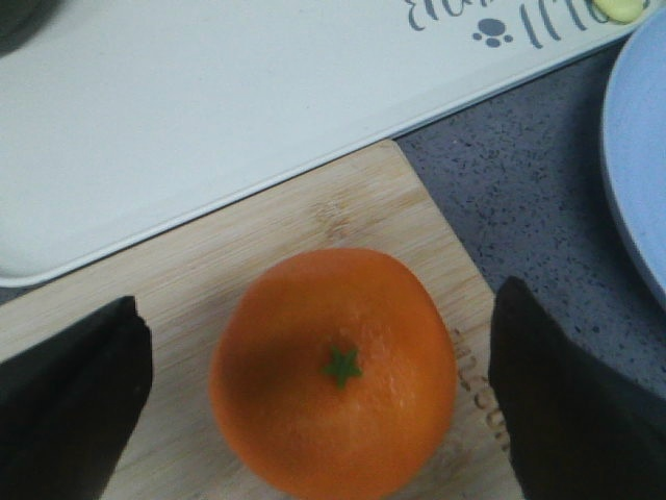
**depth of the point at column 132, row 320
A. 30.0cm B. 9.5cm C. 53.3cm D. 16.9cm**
B.

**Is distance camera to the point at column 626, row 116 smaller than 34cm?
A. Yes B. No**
A.

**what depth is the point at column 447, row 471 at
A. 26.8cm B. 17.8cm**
B.

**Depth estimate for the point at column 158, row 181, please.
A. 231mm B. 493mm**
A.

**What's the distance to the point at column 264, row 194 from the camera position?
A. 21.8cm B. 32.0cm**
A.

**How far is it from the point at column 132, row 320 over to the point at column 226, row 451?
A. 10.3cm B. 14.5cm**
A.

